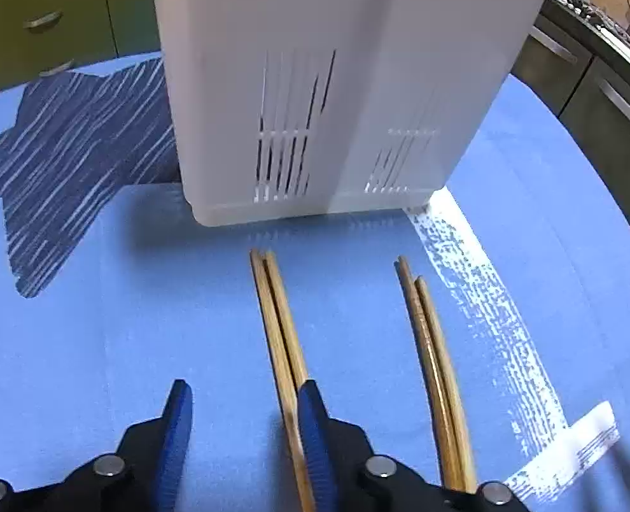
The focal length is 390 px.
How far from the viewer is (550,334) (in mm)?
192

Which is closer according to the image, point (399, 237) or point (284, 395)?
point (284, 395)

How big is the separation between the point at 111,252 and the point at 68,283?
26 mm

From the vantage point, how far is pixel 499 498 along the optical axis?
6.6 cm

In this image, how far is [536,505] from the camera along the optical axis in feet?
0.459

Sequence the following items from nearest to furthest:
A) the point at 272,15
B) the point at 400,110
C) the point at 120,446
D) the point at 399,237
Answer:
the point at 120,446 → the point at 272,15 → the point at 400,110 → the point at 399,237

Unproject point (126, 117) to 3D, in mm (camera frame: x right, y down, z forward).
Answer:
(-118, -93, 222)

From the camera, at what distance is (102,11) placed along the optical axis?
41.10 inches

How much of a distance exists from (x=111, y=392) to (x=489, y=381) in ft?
0.562

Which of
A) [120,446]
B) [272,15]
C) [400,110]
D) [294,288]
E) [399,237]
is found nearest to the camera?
[120,446]

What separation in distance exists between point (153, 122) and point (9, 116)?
0.411 feet

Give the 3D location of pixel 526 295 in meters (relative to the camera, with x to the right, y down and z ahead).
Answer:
(0.123, 0.019, 0.202)

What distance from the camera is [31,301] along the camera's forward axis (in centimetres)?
14.7

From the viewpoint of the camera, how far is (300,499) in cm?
12.8

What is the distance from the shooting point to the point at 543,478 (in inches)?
5.81

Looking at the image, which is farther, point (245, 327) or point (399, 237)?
point (399, 237)

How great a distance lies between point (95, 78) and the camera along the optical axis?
0.798 ft

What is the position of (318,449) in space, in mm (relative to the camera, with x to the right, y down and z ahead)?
(2, 49, 92)

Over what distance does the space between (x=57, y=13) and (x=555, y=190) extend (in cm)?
145.0

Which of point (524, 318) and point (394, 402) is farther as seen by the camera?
point (524, 318)

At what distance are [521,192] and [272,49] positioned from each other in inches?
8.37

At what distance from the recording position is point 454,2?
0.342 ft
